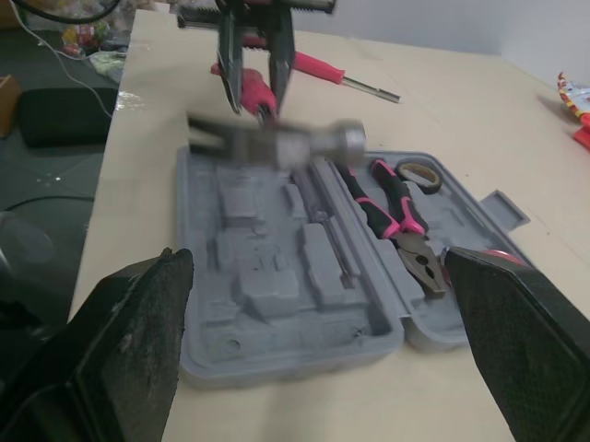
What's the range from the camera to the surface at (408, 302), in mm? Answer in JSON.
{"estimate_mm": 218}
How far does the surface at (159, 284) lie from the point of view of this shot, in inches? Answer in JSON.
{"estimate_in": 2.9}
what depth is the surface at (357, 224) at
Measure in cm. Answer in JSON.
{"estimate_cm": 26.7}
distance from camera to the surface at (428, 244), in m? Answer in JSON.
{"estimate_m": 0.269}
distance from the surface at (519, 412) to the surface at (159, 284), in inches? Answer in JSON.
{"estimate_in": 3.0}
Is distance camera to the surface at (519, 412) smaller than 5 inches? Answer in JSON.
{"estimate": true}
